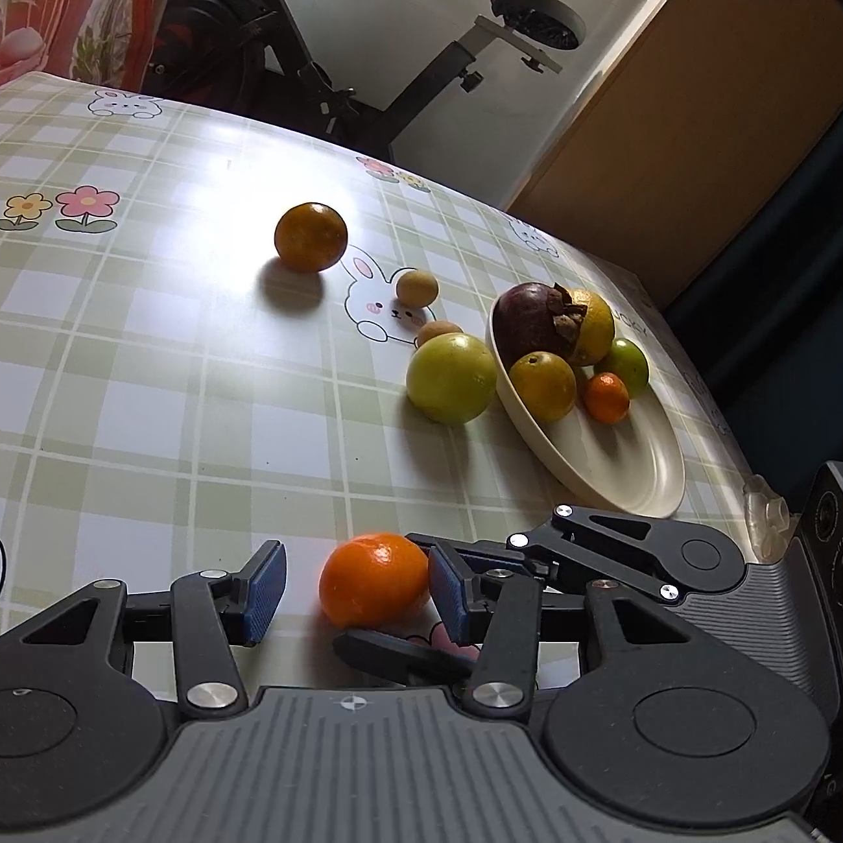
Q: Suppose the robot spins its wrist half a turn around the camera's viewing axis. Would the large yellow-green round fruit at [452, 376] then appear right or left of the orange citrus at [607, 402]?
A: Right
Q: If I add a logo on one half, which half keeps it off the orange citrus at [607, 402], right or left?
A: Left
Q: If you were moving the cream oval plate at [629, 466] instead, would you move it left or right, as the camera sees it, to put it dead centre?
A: Left
